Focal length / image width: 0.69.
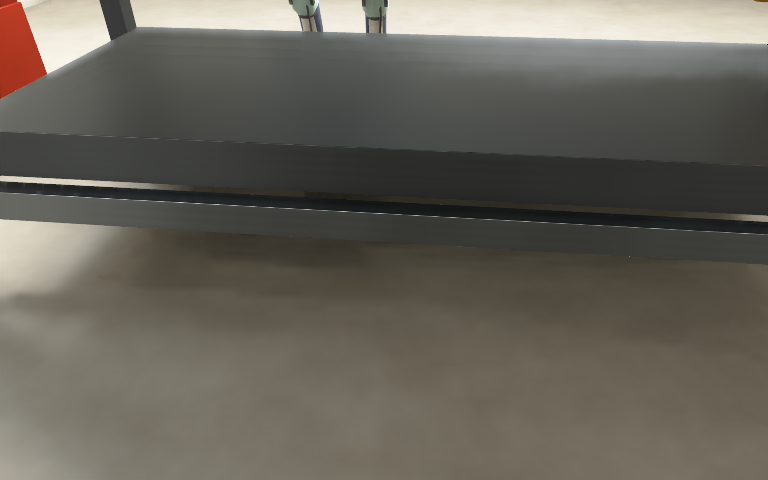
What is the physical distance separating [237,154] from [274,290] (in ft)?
1.043

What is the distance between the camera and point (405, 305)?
3.478 feet

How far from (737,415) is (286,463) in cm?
71.3

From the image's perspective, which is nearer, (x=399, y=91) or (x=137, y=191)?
(x=137, y=191)

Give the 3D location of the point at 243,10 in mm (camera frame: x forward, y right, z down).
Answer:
(3189, -844, -1378)

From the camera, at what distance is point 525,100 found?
3.426 ft

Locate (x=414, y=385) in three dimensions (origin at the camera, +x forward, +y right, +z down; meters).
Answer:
(0.898, 0.052, 0.246)

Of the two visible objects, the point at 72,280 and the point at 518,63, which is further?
the point at 518,63

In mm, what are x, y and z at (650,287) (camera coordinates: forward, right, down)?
(1106, 555, 99)

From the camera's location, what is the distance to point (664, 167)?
2.749ft

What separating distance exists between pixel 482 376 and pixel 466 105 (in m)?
0.505

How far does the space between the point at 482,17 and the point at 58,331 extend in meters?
2.775

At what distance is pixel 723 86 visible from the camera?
43.76 inches

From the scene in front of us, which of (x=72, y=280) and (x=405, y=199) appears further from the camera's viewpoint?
(x=405, y=199)

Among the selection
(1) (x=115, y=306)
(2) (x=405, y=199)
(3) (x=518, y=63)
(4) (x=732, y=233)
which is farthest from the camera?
(2) (x=405, y=199)

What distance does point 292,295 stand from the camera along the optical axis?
108.4 cm

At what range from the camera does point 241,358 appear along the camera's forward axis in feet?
3.104

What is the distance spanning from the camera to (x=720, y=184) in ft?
2.772

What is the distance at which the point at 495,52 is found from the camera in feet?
4.298

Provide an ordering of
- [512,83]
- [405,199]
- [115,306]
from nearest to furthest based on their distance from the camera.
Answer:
[115,306]
[512,83]
[405,199]

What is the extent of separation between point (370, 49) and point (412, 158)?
22.73 inches

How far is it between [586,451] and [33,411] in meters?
0.870

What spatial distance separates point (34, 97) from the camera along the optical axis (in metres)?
1.054
